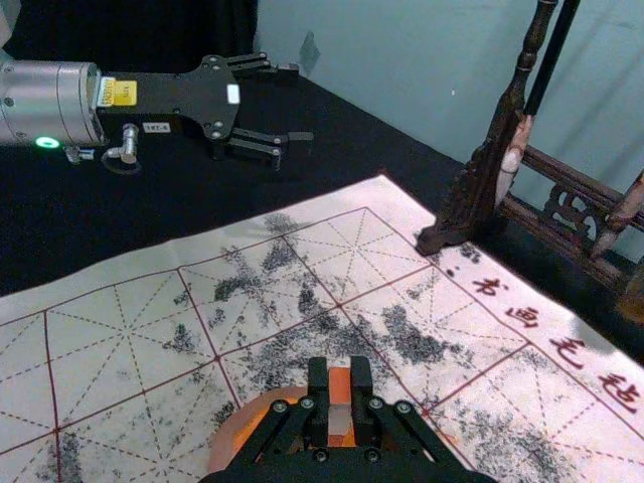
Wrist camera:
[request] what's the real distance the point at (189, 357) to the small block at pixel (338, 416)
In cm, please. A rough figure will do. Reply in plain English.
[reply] A straight line from the point at (189, 357) to the small block at pixel (338, 416) would be 15 cm long.
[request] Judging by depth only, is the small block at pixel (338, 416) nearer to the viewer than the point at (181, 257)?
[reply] Yep.
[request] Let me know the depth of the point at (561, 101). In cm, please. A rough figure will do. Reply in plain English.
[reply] Looking through the camera, the point at (561, 101) is about 37 cm away.
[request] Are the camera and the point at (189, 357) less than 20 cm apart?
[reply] Nope.
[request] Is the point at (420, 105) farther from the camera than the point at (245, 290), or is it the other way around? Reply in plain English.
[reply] As for the point at (420, 105) and the point at (245, 290), the farther away is the point at (420, 105).
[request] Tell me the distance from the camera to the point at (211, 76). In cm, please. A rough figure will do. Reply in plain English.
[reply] Looking through the camera, the point at (211, 76) is about 29 cm away.
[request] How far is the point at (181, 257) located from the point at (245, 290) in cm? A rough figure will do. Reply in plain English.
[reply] In the real scene, the point at (181, 257) and the point at (245, 290) are separated by 7 cm, point to point.
